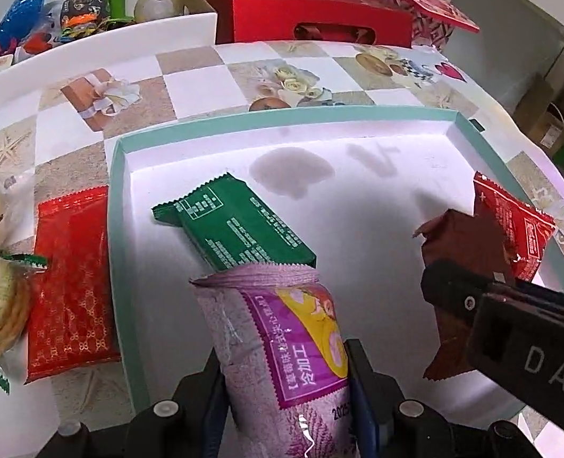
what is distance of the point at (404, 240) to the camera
~20.6 cm
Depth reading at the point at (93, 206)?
~18.2 cm
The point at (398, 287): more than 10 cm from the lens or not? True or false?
True
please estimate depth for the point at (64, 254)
~15.9 cm
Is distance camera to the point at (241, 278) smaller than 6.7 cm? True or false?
False
